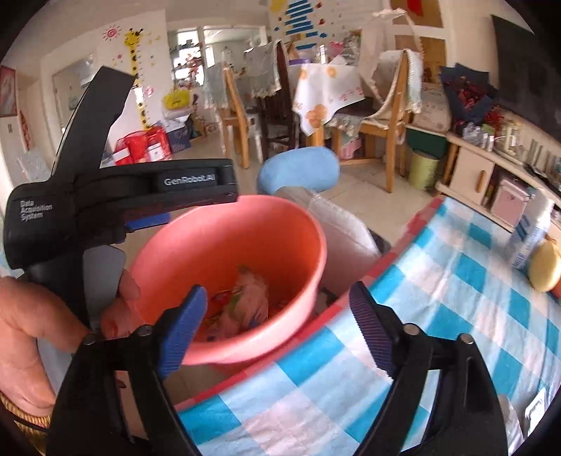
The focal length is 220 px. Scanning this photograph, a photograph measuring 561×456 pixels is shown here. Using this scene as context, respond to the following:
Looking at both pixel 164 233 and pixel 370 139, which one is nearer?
pixel 164 233

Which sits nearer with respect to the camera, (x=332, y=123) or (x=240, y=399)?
(x=240, y=399)

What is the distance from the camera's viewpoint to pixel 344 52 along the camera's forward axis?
3.070ft

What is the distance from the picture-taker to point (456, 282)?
0.641 feet

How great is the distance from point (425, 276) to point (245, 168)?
166.4 centimetres

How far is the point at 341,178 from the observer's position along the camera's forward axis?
143.3 centimetres

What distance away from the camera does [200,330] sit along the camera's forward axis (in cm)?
31.9

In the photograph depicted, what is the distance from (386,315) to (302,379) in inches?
4.50

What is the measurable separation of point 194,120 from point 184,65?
1345 mm

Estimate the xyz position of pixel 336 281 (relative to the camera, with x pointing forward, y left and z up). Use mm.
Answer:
(301, -87, -77)

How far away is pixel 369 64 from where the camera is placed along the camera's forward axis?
0.820 meters

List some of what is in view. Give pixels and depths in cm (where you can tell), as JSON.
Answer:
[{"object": "white bottle", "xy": [529, 232]}, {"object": "blue-and-white checked cloth", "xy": [456, 281], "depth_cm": 19.7}, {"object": "yellow fruit", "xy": [545, 267]}]

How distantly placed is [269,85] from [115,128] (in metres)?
2.461

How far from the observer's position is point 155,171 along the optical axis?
0.085 metres

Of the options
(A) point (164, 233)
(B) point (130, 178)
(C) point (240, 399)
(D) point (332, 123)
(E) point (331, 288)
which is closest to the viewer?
(B) point (130, 178)

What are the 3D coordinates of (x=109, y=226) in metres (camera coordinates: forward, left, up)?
(0.073, 0.074, 0.001)

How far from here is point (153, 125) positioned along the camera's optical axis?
2.415 metres

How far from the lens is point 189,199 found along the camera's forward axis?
0.098m
